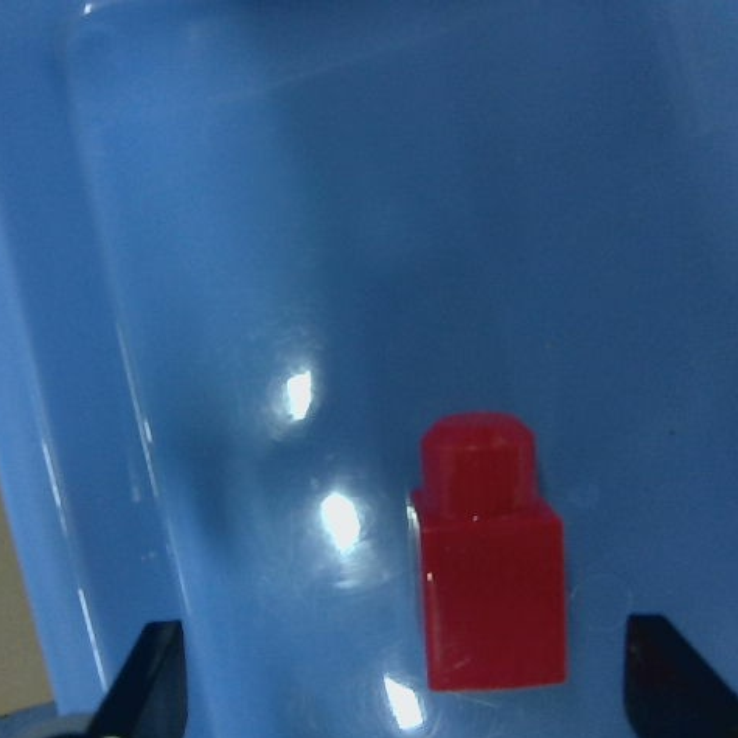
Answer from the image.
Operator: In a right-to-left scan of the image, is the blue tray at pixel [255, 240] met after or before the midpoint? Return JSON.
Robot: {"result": "after"}
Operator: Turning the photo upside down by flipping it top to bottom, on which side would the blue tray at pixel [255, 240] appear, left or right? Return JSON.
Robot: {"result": "left"}
